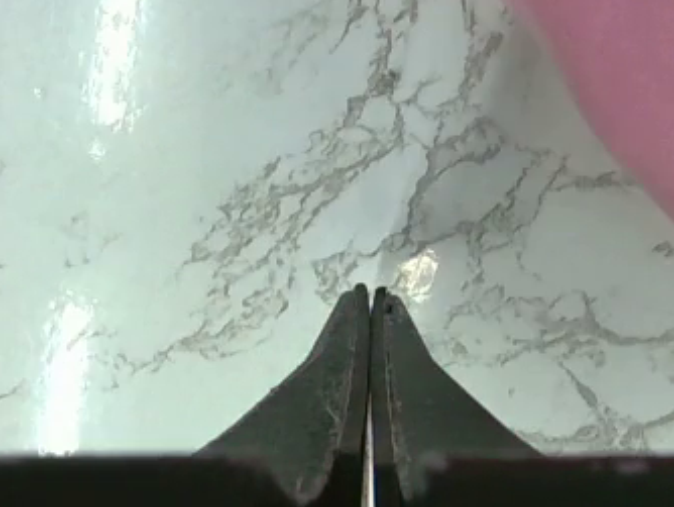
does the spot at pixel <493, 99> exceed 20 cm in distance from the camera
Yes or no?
no
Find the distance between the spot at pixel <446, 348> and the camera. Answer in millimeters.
172 mm
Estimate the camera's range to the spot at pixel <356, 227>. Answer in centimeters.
15.9 cm
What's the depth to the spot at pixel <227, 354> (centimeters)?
17.9 cm
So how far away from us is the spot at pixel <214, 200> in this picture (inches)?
6.3 in
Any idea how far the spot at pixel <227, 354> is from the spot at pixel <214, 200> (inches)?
1.5 in
